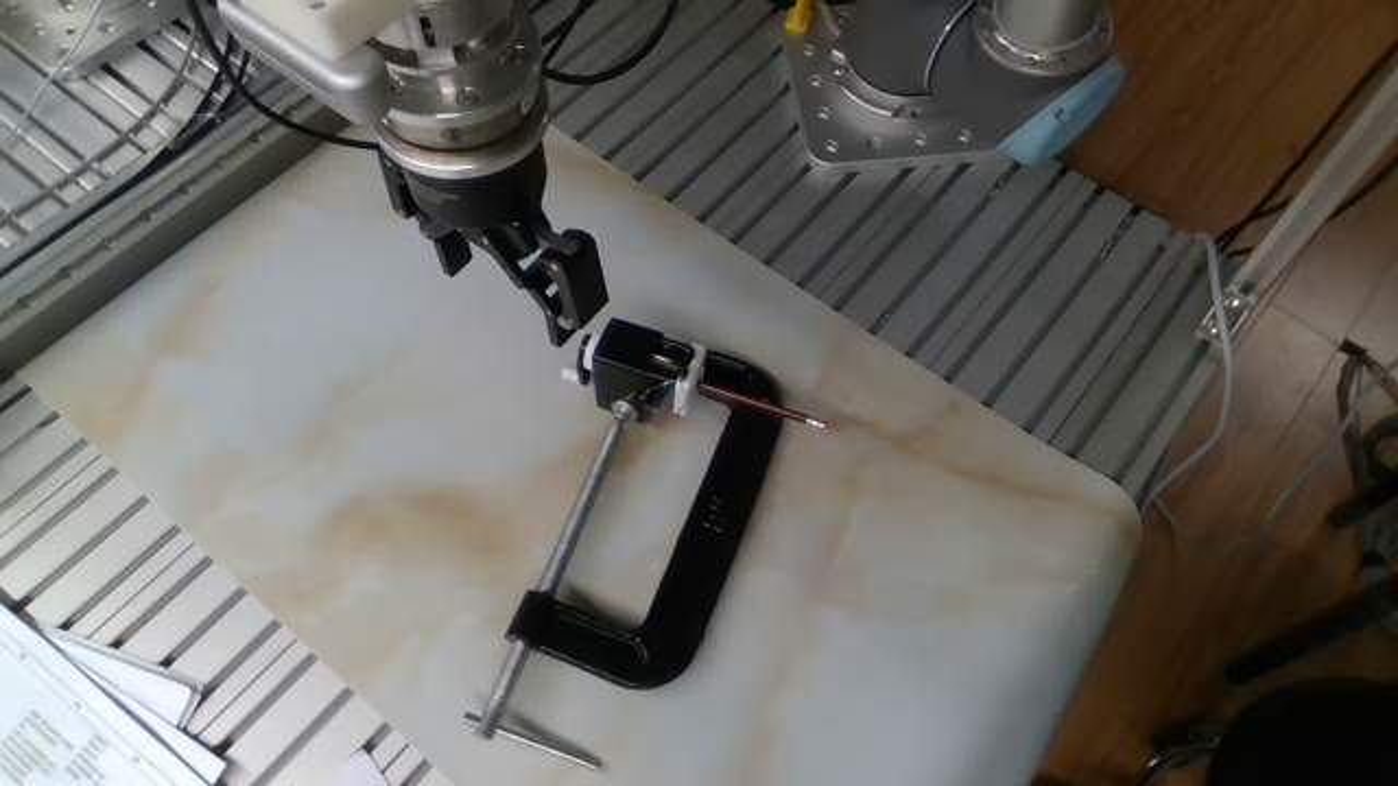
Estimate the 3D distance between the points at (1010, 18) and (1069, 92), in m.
0.087
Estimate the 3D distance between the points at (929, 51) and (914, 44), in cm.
1.7
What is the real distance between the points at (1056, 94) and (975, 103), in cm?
7.5
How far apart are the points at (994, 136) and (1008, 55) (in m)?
0.092
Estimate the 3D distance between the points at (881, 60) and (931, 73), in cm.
6.4
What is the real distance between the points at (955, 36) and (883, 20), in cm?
7.4
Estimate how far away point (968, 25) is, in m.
0.886
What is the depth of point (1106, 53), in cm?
83.7
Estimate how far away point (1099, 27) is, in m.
0.805
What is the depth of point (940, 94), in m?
0.934
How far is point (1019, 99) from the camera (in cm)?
86.1
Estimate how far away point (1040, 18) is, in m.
0.791
